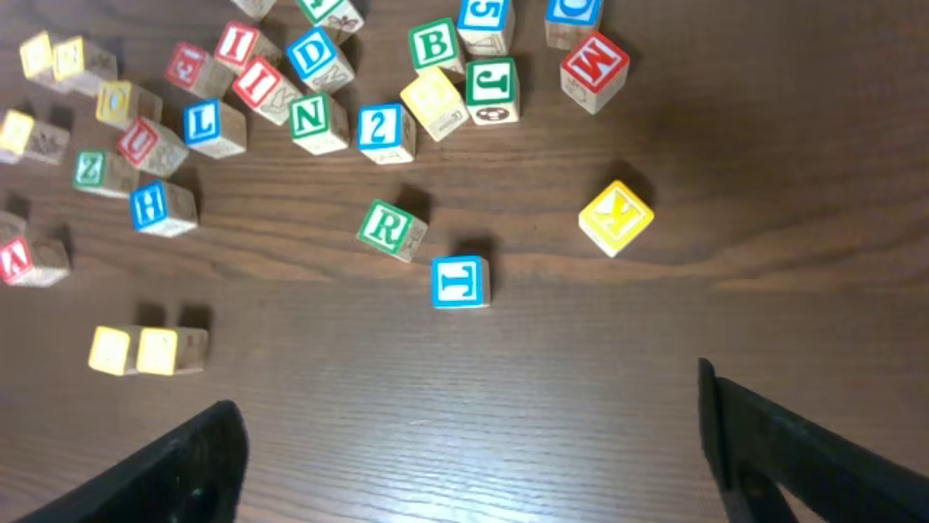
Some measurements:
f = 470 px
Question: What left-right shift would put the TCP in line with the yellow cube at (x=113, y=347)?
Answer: left 0.251 m

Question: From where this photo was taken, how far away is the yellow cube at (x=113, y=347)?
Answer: ~0.336 m

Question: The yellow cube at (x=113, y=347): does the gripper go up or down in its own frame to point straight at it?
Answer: down

